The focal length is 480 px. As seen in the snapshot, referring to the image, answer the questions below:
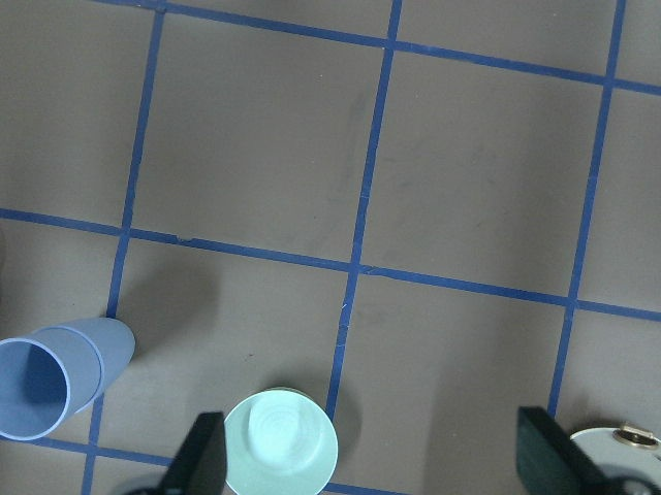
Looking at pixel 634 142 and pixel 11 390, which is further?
pixel 634 142

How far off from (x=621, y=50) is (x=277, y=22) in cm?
36.6

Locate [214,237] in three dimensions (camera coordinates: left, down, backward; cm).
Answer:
(12.6, -1.0, -51.0)

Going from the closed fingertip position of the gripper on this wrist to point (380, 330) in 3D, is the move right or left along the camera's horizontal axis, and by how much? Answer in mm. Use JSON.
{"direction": "right", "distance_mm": 40}

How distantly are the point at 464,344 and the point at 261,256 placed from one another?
0.237 meters

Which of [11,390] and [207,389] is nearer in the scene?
[11,390]

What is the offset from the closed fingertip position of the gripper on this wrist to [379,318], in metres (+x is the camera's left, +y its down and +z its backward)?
(-0.039, 0.018, -0.355)

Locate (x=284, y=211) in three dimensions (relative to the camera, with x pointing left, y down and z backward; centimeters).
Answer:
(5.1, -3.8, -51.0)

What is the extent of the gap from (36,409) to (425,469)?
38.5 centimetres

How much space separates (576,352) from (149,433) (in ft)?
1.541

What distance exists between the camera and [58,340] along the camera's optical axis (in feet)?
1.269

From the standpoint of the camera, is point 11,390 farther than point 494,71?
No

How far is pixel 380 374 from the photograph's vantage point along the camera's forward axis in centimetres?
51.7

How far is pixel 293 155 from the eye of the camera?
0.508 m

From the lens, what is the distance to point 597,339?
519mm

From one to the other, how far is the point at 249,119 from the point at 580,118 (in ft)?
1.155

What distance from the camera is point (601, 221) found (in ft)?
1.687

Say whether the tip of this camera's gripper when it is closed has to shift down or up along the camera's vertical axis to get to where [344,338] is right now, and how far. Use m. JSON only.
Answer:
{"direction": "down", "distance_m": 0.040}

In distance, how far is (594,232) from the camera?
515mm

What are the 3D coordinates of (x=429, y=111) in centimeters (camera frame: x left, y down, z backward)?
(-10.2, -14.4, -50.8)

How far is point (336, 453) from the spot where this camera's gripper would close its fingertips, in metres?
0.347

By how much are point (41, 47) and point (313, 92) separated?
0.947 ft

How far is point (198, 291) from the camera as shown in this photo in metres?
0.512

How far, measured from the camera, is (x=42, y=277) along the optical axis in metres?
0.510

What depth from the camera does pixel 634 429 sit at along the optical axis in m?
0.483
